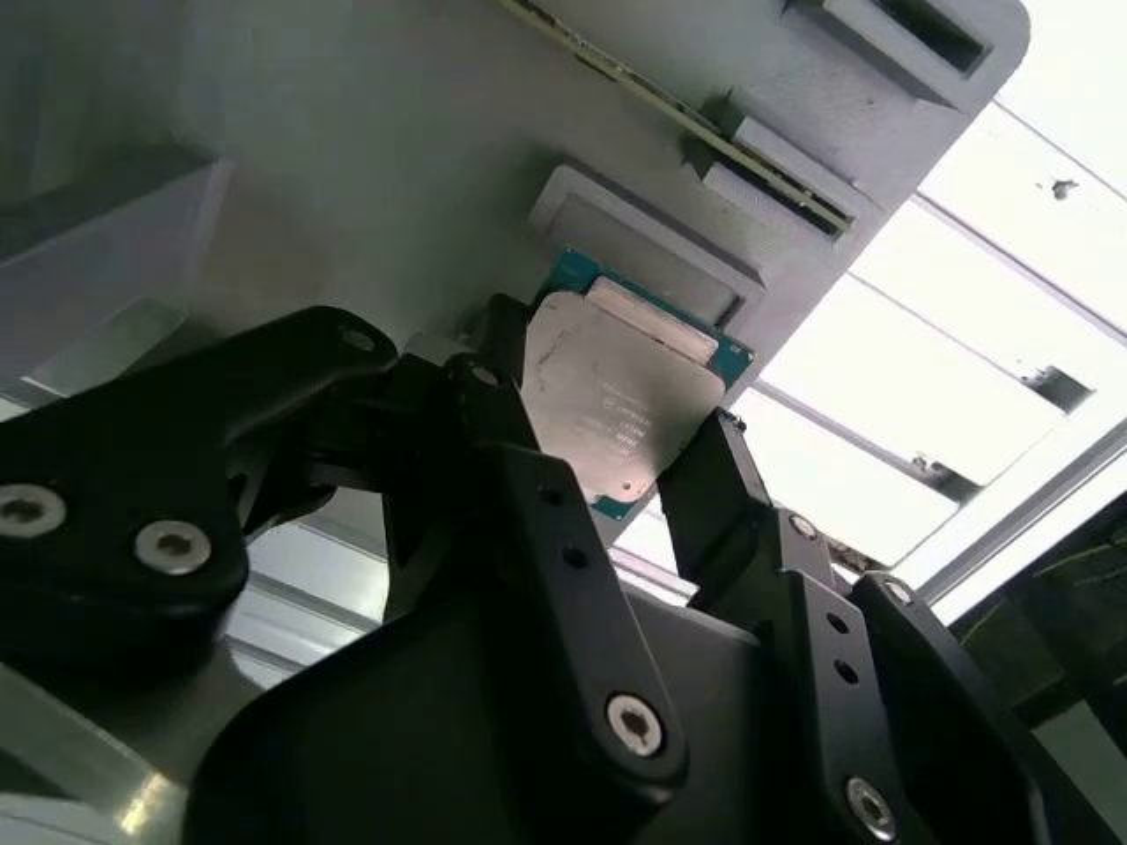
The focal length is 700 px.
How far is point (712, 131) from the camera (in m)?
0.14
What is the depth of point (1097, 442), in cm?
20.1
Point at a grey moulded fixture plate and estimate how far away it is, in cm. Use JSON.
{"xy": [585, 212], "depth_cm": 15.7}
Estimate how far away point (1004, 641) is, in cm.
137.3
